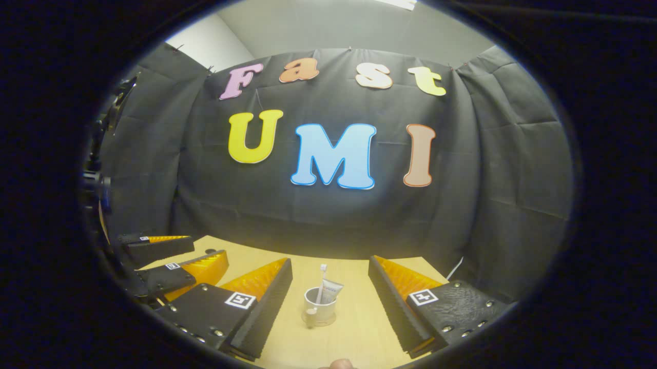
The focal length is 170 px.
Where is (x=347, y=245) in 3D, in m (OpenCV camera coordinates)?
(0.085, 0.292, 0.724)

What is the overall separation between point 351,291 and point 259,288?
1.642ft

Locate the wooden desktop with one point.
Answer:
(354, 328)

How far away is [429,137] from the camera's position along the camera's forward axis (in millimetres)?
640

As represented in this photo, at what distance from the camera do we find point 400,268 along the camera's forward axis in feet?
0.372

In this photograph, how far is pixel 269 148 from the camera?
755mm

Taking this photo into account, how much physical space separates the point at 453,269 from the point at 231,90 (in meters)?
1.822

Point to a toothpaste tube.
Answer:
[332, 291]

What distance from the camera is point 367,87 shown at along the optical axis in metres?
0.699

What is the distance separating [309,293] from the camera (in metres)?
0.342

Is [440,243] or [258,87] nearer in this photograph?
[440,243]

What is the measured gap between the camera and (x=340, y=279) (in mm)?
538

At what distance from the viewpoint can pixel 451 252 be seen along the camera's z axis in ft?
2.079

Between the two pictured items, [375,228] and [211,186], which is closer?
[375,228]

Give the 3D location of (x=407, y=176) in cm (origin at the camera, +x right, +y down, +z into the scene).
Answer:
(33.7, -6.1, 65.9)

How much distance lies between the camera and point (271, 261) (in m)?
0.616

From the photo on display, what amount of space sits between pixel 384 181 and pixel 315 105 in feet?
1.748

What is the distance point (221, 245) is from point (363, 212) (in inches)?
27.90
